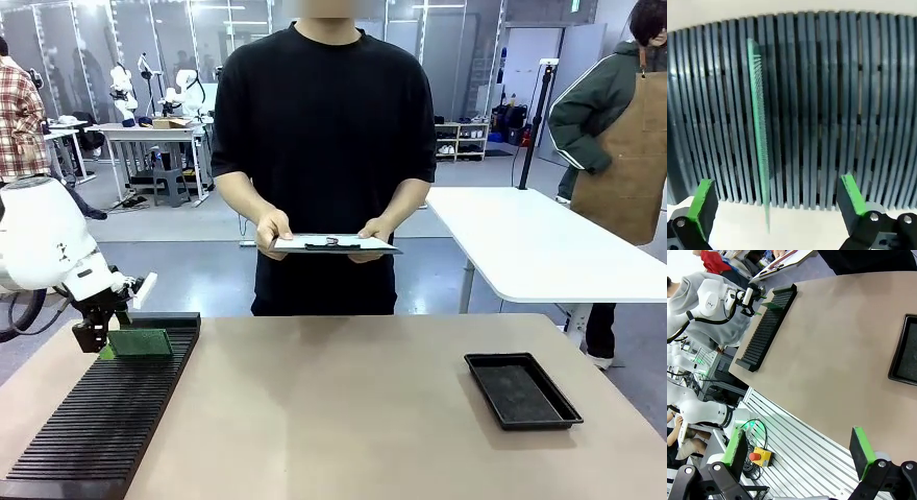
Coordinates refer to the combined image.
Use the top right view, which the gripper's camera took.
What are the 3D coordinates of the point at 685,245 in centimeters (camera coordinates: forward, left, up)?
(7.5, 4.4, -5.1)

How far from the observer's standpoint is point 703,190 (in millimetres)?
119

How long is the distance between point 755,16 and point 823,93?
0.297ft

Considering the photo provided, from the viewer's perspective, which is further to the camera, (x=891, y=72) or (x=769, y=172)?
(x=769, y=172)

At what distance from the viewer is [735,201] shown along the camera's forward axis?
0.710 ft

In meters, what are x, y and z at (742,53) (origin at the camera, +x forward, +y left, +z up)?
(0.166, 0.039, 0.058)

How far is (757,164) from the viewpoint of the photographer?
196 mm

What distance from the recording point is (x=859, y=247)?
0.08m

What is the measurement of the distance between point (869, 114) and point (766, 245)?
0.673ft

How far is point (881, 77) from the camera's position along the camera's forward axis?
0.16 metres

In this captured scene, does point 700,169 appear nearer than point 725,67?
No

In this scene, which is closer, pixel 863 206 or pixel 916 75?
pixel 863 206

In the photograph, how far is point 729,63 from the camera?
17.0cm

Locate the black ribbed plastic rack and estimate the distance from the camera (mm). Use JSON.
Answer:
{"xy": [876, 93], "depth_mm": 163}

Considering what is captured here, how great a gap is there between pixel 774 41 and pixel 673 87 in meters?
0.10

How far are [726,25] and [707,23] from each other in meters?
0.02

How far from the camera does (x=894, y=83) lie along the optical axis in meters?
0.16

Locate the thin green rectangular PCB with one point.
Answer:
(759, 124)

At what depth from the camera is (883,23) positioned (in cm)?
14.5
